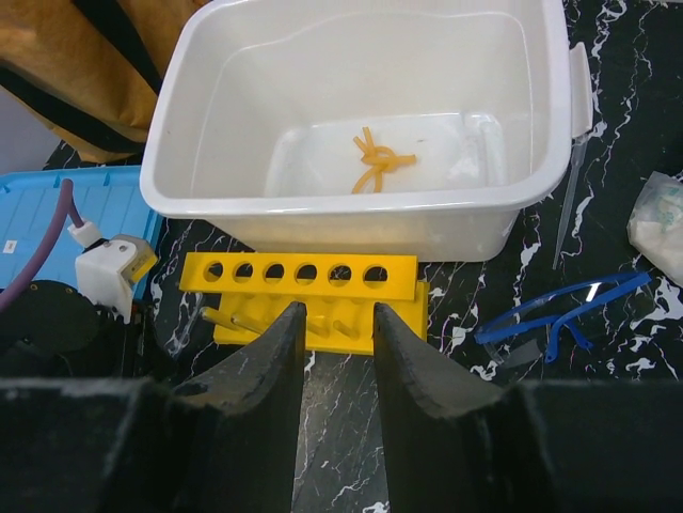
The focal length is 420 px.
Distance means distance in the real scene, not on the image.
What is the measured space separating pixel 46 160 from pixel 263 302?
1.676 feet

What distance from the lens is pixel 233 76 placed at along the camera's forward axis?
44.2 centimetres

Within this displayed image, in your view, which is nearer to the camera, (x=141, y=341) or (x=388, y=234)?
(x=388, y=234)

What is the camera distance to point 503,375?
0.389 meters

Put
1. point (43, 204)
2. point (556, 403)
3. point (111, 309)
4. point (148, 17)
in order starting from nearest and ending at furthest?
point (556, 403) < point (111, 309) < point (148, 17) < point (43, 204)

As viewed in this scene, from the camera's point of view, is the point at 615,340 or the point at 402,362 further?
the point at 615,340

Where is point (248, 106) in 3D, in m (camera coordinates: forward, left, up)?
(0.474, 0.111, 0.176)

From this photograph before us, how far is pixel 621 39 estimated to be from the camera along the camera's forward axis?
474mm

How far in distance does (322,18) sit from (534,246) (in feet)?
0.997

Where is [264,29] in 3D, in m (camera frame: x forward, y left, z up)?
(0.412, 0.081, 0.230)

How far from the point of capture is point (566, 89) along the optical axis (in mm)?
274

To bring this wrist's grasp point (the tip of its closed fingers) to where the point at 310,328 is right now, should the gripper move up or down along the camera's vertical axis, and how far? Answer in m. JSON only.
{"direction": "down", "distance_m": 0.049}

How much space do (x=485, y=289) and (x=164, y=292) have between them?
37.8 centimetres

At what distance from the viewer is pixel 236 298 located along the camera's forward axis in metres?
0.471

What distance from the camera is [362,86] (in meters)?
0.468

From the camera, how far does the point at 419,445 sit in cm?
6.3

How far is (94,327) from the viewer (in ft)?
0.960

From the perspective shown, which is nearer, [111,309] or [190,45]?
[111,309]

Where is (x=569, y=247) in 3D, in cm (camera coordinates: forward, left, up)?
(41.2, -22.2, 1.4)

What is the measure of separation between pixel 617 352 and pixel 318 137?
0.399m

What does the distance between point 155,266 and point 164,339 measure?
0.099 m

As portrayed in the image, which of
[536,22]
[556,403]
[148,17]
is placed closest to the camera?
[556,403]

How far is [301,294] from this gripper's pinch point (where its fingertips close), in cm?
22.6

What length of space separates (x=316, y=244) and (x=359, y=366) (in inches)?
5.22

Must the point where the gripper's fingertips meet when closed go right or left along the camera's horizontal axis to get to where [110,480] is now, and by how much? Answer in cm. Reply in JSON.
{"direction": "left", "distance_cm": 1.6}

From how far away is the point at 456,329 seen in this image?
0.414m

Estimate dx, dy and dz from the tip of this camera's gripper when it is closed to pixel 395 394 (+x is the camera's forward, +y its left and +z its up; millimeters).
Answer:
(-61, -12, -9)
